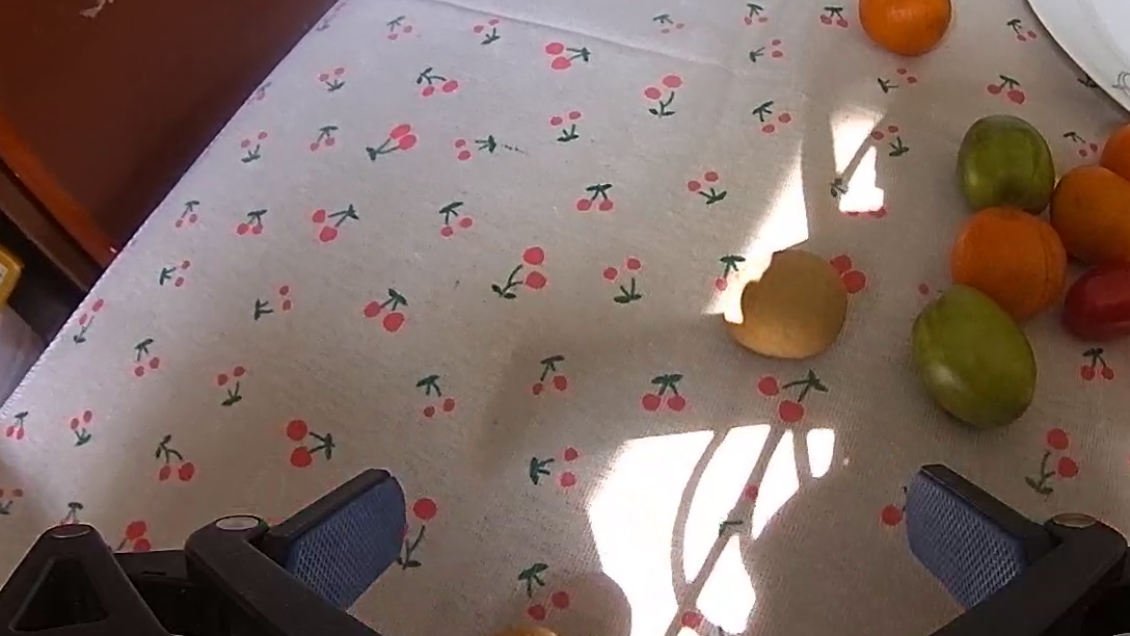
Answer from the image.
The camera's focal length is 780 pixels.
### Which way sideways should the tan round fruit at <788, 302> move so that it sits halfway across the photo horizontally?
left

### Quick check: is the tan round fruit at <788, 302> more than 1 cm wide? Answer yes or no.
yes

